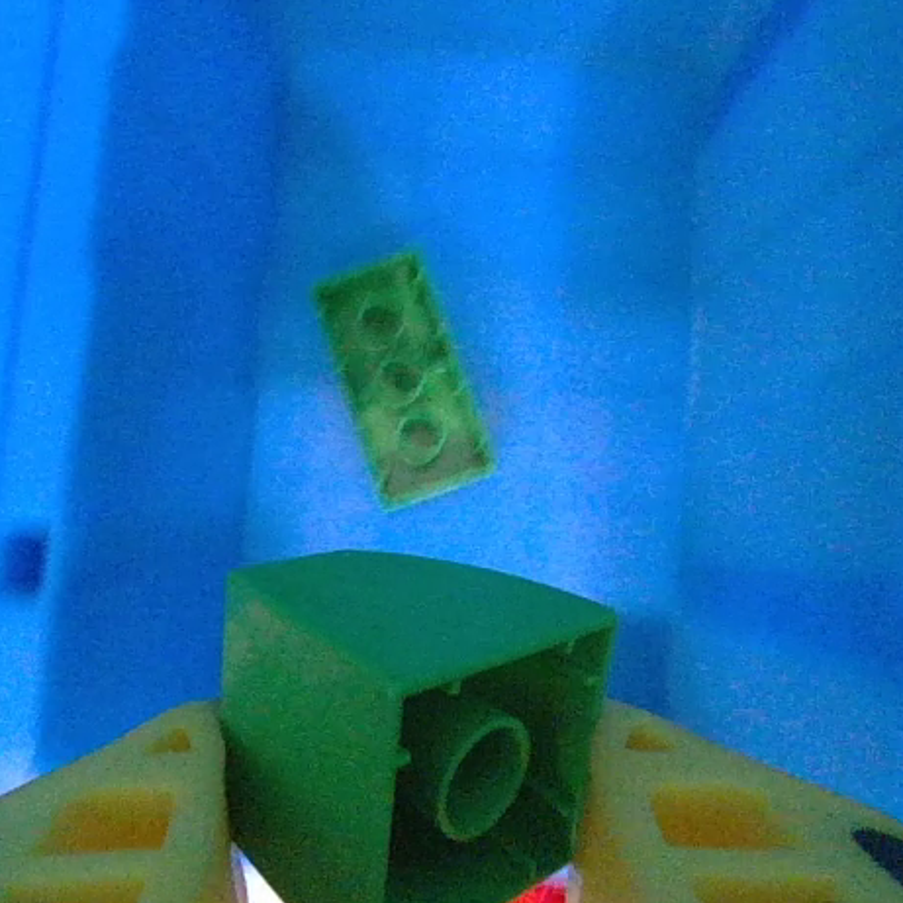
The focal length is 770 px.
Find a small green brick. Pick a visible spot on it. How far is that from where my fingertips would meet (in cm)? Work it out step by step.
Where the fingertips would meet: pixel (409, 751), depth ≈ 9.3 cm
Small green brick: pixel (406, 390), depth ≈ 20.4 cm
Ahead = object depth - fingertip depth = 20.4 - 9.3 = 11.1 cm
Right of the fingertips ≈ 0.1 cm
Down from the fingertips ≈ -5.5 cm
Straight-line distance = √(ahead² + right² + down²) = √(11.1² + 0.1² + (-5.5)²) = 12.4 cm
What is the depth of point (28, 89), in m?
0.120
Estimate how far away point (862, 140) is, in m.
0.148
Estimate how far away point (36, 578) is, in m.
0.113
